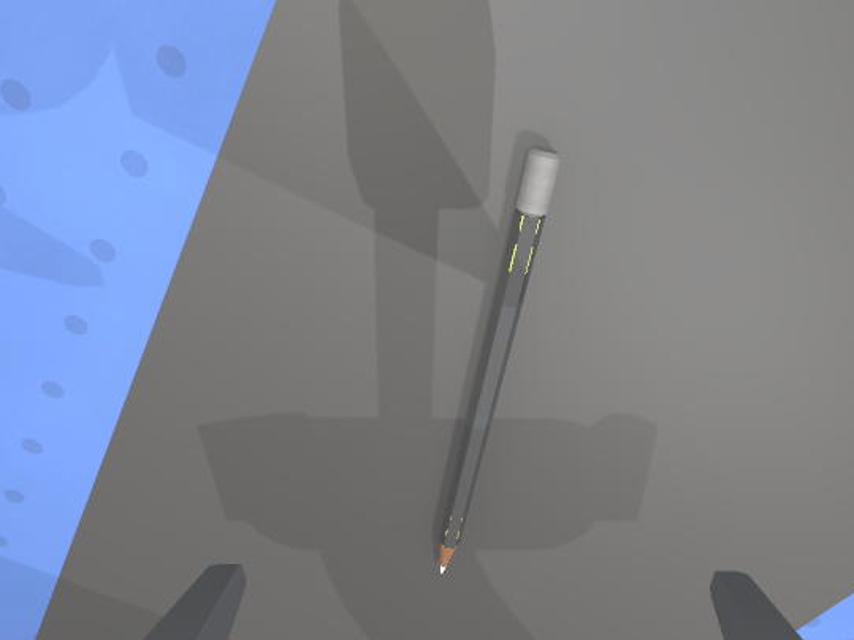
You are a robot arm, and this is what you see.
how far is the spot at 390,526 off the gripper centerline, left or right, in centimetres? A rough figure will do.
left 3 centimetres
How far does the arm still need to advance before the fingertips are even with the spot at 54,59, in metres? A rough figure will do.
0.07 metres
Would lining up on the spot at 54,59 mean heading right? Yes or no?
no
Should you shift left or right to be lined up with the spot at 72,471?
left
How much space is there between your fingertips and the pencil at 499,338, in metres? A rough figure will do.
0.07 metres
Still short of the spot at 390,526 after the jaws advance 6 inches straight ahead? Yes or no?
no
